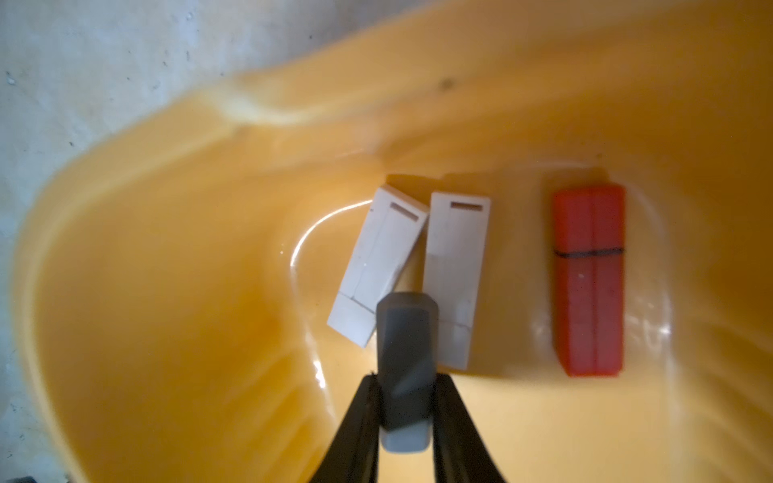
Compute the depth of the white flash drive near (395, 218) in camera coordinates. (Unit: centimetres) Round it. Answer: 9 cm
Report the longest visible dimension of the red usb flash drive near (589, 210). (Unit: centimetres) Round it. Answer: 5 cm
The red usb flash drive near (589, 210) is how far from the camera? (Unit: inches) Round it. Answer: 3 in
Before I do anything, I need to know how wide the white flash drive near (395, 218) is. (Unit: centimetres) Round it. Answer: 2 cm
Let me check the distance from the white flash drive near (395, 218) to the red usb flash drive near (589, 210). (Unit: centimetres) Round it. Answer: 5 cm
